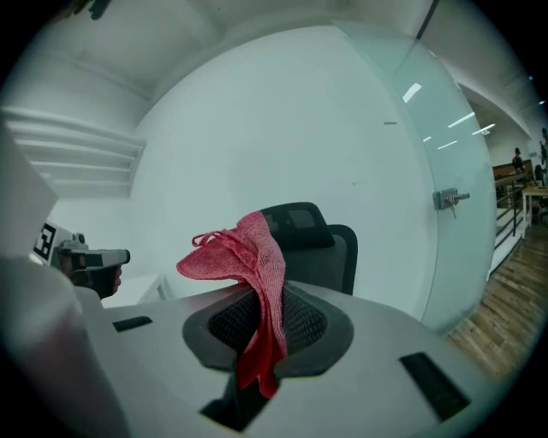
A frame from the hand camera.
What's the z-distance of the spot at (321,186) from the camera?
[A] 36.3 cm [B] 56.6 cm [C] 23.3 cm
B
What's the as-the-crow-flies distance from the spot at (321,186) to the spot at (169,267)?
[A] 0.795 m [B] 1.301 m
B
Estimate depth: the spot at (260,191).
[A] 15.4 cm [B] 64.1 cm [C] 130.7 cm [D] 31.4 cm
B
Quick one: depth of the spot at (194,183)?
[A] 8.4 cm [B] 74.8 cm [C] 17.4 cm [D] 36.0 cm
B
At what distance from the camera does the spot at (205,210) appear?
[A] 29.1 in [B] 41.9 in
A
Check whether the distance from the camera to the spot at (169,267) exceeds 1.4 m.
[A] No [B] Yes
A
